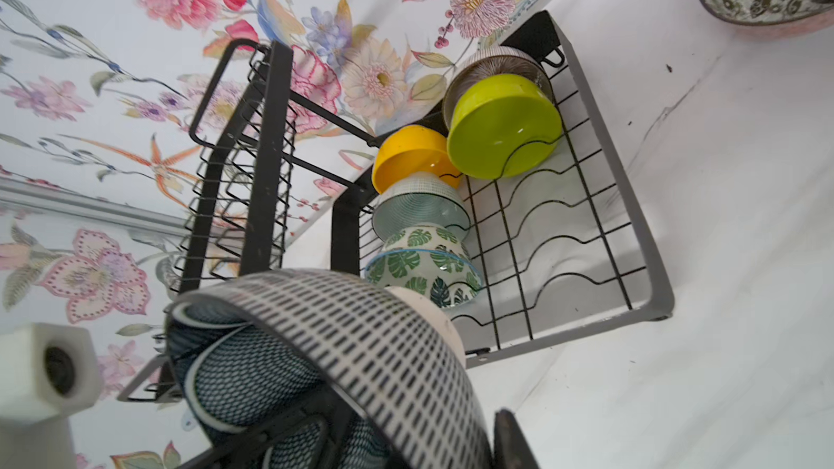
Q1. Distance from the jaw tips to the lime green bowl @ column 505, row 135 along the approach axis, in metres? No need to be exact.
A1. 0.32

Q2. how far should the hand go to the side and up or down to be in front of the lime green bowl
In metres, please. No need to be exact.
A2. right by 0.06; up by 0.00

